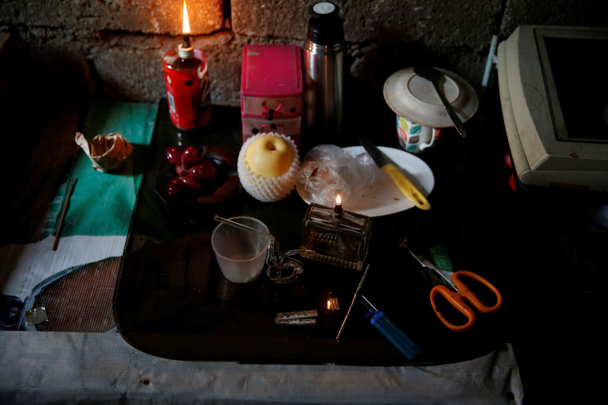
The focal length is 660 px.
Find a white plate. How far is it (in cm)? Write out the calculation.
Position in the image: (386, 185)
Endpoints: (307, 203), (431, 171)
Size in the image = √((431 − 307)² + (203 − 171)²) = 128 px
Real size ≈ 19.6 cm
Depth = focal length × real size / size in the image = 660 × 19.6 / 128 = 101.1 cm
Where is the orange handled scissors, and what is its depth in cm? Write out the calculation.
Position in the image: (458, 292)
Endpoints: (399, 244), (488, 312)
Size in the image = √((488 − 399)² + (312 − 244)²) = 112 px
Real size ≈ 14.8 cm
Depth = focal length × real size / size in the image = 660 × 14.8 / 112 = 87.2 cm
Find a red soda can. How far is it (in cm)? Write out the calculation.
Position in the image: (187, 87)
Endpoints: (180, 45), (192, 128)
Size in the image = √((192 − 180)² + (128 − 45)²) = 84 px
Real size ≈ 13.7 cm
Depth = focal length × real size / size in the image = 660 × 13.7 / 84 = 107.6 cm
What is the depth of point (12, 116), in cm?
113.5
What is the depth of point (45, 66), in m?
1.174
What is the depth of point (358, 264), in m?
0.905
